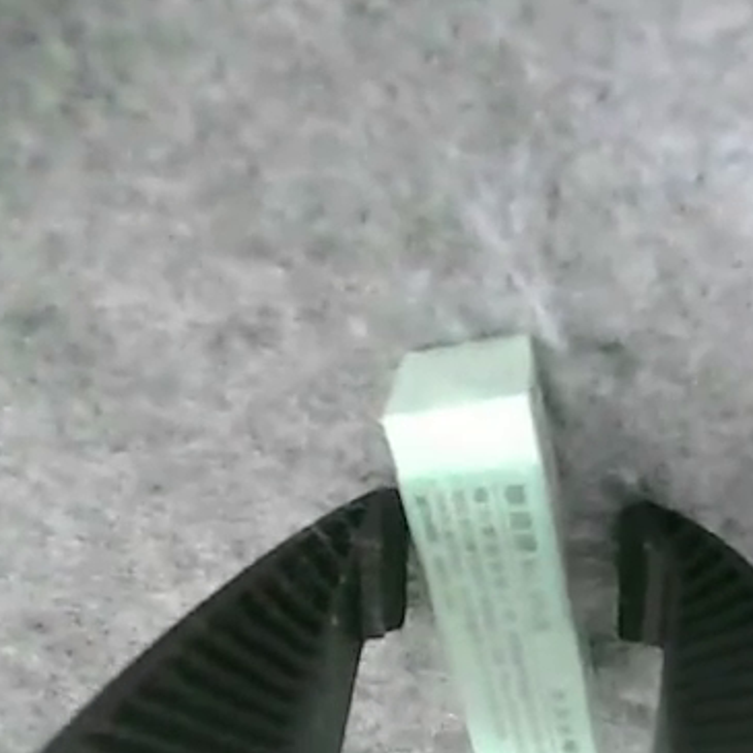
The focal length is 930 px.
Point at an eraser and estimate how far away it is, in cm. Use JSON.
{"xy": [477, 471], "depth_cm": 11.9}
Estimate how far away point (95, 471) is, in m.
0.136
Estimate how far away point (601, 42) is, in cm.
10.9
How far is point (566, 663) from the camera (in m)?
0.133
